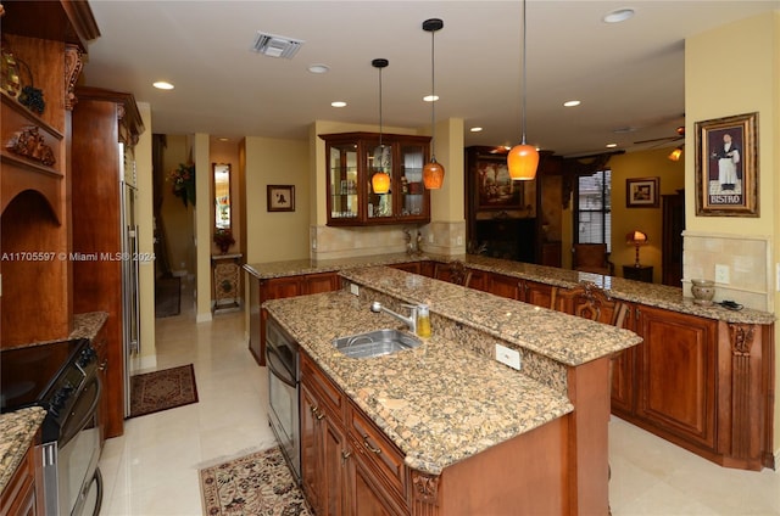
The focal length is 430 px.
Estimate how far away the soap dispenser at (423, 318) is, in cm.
207.0
